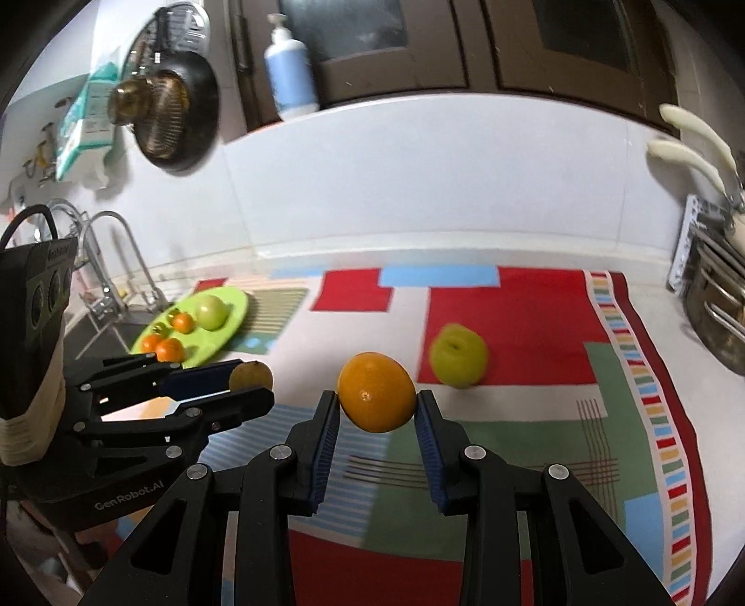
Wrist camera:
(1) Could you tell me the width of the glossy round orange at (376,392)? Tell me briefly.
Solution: Maybe 30 millimeters.
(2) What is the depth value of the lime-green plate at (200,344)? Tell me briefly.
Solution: Maybe 344 millimeters.
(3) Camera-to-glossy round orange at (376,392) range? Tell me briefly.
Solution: Its depth is about 109 millimeters.
